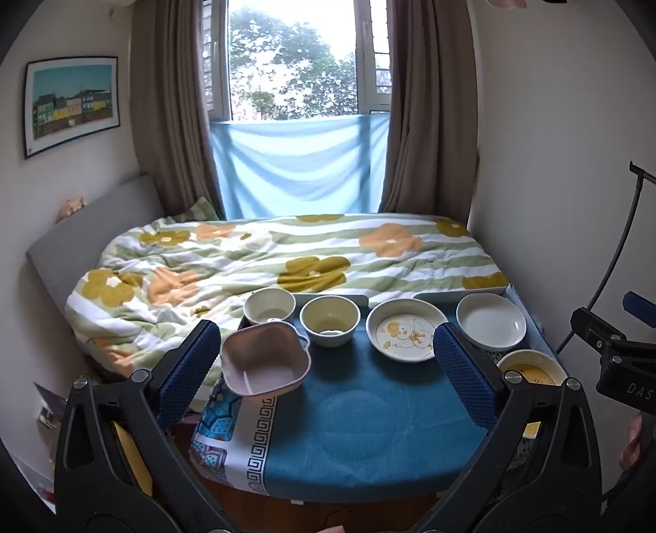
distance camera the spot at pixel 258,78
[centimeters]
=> The spot at pixel 258,78 sits about 132.5 centimeters away.
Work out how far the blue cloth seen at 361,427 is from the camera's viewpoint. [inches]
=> It's about 13.7 inches away.
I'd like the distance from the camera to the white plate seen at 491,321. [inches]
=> The white plate seen at 491,321 sits about 20.3 inches away.
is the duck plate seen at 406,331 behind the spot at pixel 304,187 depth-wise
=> No.
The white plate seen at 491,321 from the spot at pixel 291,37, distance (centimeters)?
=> Roughly 181.2 centimeters in a straight line.
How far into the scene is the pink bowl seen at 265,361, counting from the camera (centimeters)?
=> Looks like 45.1 centimeters.
